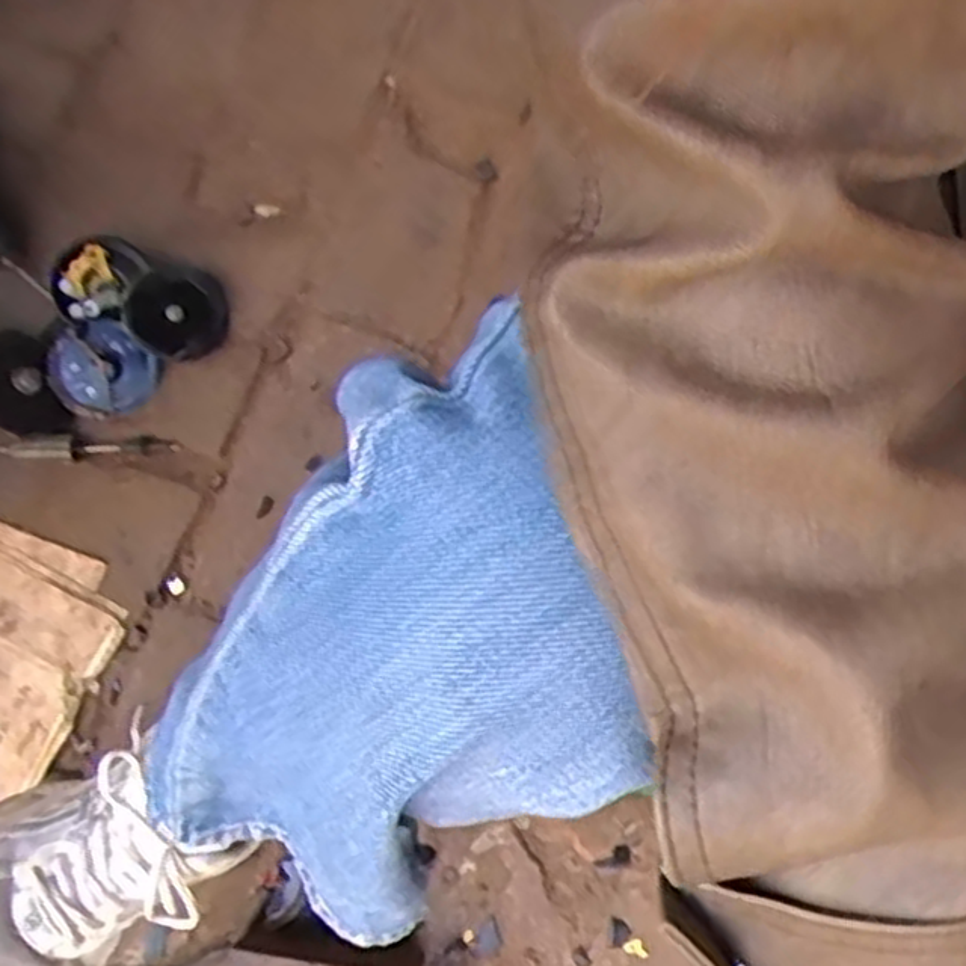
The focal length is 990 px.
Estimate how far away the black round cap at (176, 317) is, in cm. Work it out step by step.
Edges: (122, 311), (230, 311)
True span ≈ 7.5 cm
Span in the image = 230 − 122 = 108 px
Depth = focal length × true span ÷ span in the image = 990 × 7.5 ÷ 108 = 68.8 cm
